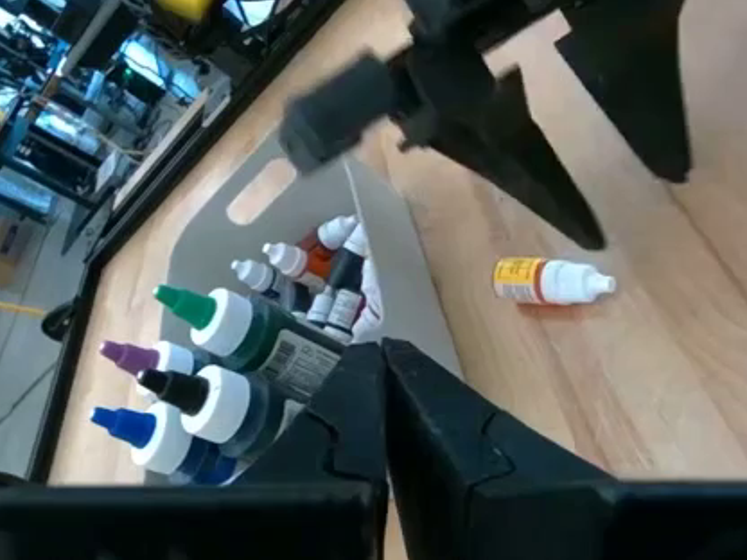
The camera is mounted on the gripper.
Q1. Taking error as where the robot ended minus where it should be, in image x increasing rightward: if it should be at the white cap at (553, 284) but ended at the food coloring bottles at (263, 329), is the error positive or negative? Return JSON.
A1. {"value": "negative"}

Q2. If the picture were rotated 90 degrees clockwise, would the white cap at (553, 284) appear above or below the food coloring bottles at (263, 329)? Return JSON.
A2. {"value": "below"}

